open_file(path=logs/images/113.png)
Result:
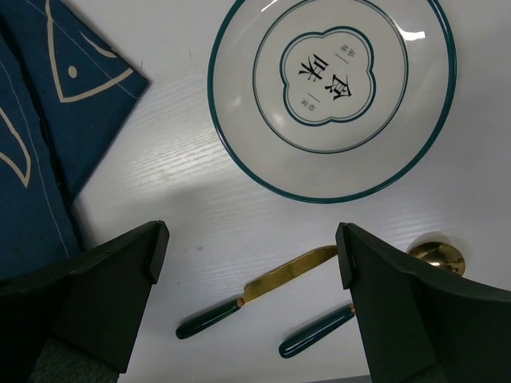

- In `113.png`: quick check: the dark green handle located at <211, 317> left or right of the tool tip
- Left
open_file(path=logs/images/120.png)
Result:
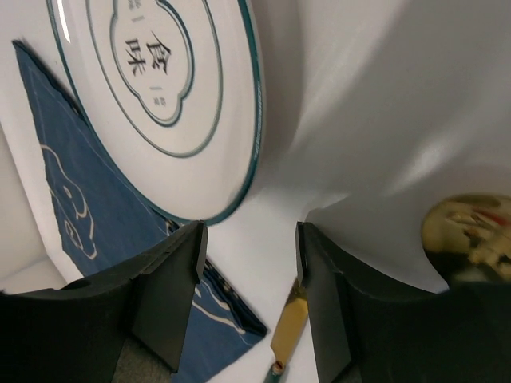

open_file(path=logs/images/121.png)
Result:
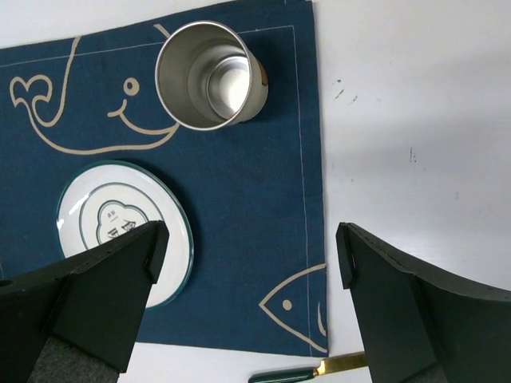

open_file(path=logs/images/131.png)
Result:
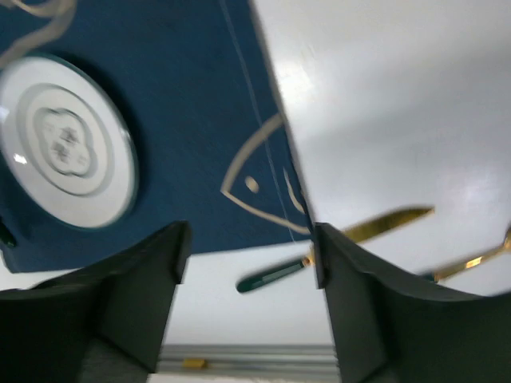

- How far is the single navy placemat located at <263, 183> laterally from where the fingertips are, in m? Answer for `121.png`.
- Right by 0.006 m
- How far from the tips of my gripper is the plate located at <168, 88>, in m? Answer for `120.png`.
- 0.089 m
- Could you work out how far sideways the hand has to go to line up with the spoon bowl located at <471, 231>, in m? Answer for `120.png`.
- Right by 0.069 m
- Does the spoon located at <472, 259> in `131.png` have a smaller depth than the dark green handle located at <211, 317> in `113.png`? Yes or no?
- Yes
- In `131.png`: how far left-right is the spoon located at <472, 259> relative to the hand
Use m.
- Right by 0.168 m
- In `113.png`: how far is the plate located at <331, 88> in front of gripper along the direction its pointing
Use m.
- 0.136 m
